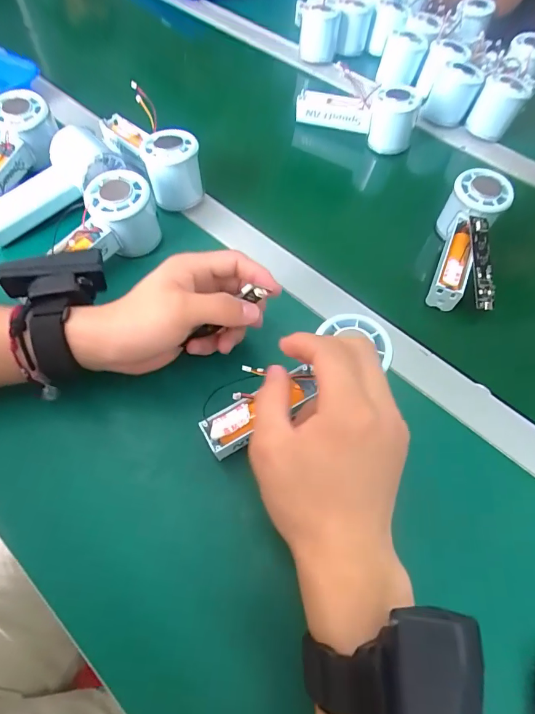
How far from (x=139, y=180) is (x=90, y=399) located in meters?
0.201

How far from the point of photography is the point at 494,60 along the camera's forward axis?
630mm

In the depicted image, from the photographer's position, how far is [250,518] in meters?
0.296

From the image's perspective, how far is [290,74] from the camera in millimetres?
673

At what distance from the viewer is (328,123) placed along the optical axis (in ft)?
1.792

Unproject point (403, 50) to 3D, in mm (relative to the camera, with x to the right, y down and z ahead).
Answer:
(193, -436, 566)

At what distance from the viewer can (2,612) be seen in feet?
1.268

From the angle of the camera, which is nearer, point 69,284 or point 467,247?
point 69,284

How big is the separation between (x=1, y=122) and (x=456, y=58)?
1.893 ft

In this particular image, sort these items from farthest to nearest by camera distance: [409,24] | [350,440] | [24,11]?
[24,11], [409,24], [350,440]

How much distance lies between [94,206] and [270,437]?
27.3 cm

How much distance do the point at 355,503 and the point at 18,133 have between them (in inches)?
19.24

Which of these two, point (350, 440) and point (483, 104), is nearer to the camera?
point (350, 440)

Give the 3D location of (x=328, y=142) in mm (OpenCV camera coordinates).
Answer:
(88, -311, 577)

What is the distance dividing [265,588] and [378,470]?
0.146 m

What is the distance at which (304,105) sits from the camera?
1.728 ft

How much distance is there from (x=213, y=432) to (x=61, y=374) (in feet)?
0.429

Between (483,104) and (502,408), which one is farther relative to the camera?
(483,104)

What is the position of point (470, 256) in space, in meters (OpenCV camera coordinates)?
(0.199, -0.098, 0.390)

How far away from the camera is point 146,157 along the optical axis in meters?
0.393

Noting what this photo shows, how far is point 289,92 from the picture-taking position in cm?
73.4

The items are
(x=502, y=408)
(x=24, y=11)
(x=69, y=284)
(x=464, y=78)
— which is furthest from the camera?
(x=24, y=11)

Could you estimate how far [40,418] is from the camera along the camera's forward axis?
30.9 cm
